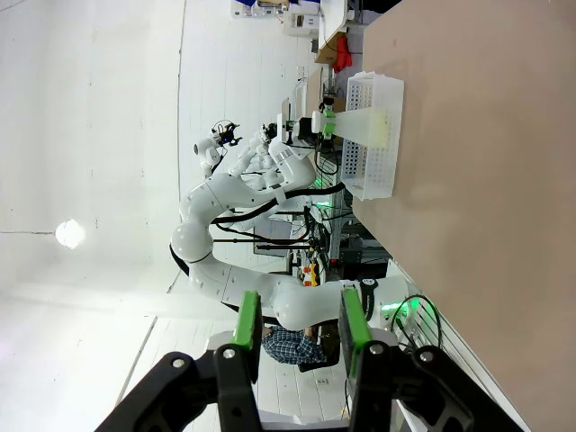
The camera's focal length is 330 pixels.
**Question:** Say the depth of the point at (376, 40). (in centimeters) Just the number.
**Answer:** 77.0

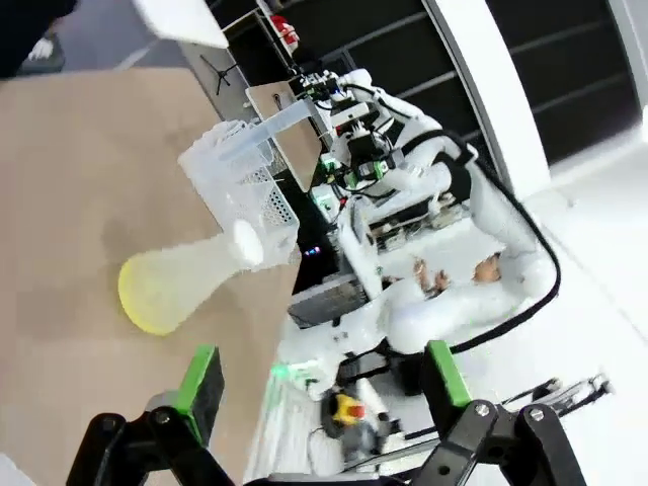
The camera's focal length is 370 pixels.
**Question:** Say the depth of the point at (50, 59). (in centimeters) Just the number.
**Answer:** 85.2

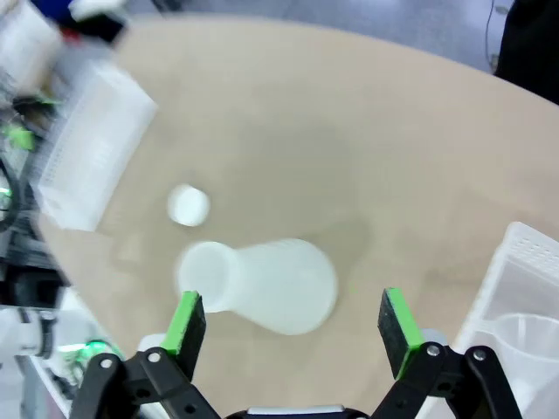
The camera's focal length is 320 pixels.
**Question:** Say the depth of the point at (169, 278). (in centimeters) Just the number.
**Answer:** 42.4

